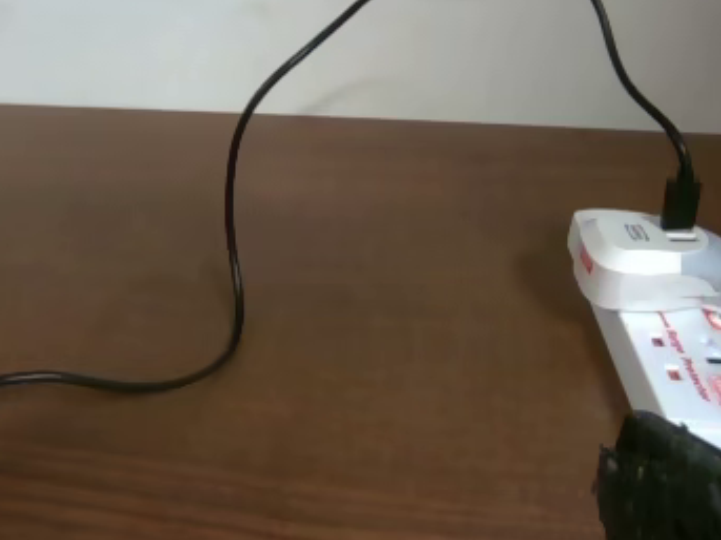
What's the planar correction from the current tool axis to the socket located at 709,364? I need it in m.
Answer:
You'd move 0.184 m right and 0.123 m down.
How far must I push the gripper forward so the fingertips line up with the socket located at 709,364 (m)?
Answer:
0.170 m in the pointing direction.
